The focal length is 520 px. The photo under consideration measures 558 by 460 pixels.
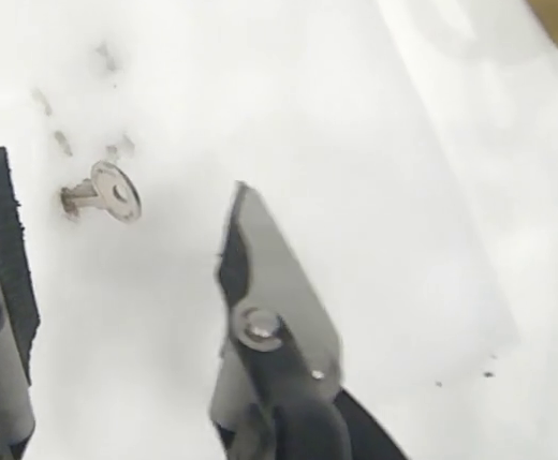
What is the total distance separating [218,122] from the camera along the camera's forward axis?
15.8 centimetres

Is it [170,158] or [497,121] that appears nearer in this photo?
[170,158]

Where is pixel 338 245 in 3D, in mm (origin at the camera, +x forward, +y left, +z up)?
(178, -19, -5)

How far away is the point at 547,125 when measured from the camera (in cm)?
18.9

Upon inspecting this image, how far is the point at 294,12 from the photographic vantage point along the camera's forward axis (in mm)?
157

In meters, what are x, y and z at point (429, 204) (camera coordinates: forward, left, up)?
(0.183, -0.047, 0.009)

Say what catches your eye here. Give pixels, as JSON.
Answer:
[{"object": "small silver key", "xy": [104, 192]}]

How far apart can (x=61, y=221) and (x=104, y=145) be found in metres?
0.028

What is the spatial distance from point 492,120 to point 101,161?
0.125 metres

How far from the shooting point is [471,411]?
8.31 inches

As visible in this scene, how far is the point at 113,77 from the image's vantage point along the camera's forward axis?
14.7cm

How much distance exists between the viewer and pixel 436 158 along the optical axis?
0.180 m

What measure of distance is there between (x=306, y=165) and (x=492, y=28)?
0.232 feet

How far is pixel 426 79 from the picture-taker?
17.3 cm

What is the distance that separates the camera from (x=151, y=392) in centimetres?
17.5

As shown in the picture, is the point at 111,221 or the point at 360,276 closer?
the point at 111,221

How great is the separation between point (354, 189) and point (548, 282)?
80mm
